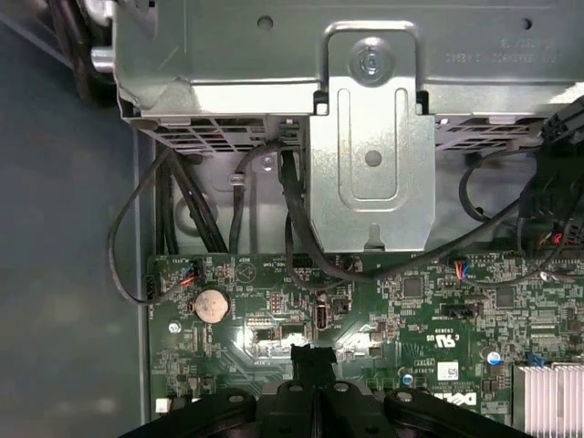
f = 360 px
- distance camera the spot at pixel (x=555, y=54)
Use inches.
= 5.5
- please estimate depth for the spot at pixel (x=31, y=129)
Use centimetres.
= 12.9
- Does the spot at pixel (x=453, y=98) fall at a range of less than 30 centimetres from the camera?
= Yes.
